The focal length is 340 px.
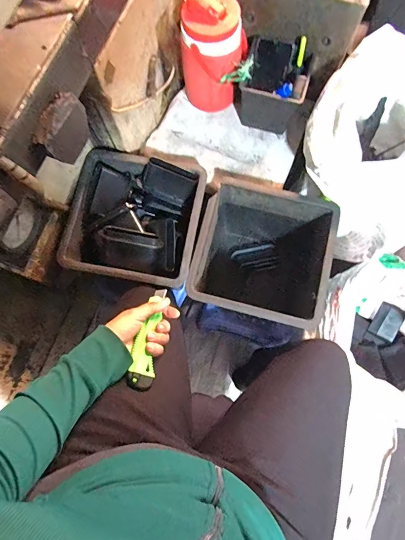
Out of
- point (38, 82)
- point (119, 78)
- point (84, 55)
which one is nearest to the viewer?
point (38, 82)

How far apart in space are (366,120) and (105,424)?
898 mm

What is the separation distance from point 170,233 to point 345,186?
383 millimetres

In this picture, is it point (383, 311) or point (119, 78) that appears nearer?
point (119, 78)

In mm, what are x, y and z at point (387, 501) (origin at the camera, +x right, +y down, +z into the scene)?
(545, 682, 991)

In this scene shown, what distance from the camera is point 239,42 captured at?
64.2 centimetres

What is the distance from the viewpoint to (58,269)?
824mm

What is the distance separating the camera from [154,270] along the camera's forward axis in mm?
682

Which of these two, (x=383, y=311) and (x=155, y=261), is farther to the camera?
(x=383, y=311)

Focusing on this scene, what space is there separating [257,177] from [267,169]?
31 millimetres

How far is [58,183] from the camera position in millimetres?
653

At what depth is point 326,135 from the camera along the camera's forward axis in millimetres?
629

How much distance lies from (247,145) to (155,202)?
0.250m

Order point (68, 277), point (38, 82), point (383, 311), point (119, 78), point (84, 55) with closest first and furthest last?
point (38, 82) < point (84, 55) < point (119, 78) < point (68, 277) < point (383, 311)

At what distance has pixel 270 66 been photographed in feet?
2.343

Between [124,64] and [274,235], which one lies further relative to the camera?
[274,235]

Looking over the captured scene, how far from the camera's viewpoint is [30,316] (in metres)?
0.831

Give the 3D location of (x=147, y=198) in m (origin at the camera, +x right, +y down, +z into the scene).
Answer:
(-0.120, -0.157, 0.734)

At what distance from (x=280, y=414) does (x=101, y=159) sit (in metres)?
0.618

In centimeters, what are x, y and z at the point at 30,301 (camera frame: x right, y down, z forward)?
(-41.8, 7.6, 81.8)

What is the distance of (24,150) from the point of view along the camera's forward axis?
0.435 metres

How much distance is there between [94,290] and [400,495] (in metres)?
1.063

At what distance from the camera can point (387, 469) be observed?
39.14 inches
